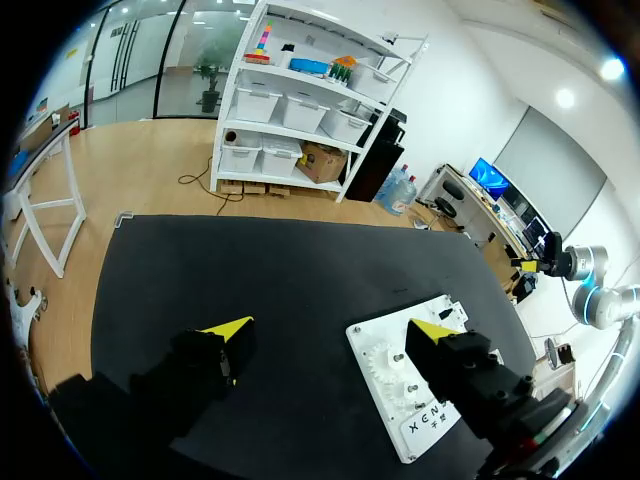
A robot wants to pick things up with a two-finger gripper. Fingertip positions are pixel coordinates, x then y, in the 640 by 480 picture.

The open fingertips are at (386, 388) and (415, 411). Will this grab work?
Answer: Yes

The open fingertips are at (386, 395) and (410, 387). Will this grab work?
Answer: Yes

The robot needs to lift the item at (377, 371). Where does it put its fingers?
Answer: [[381, 387], [412, 383]]

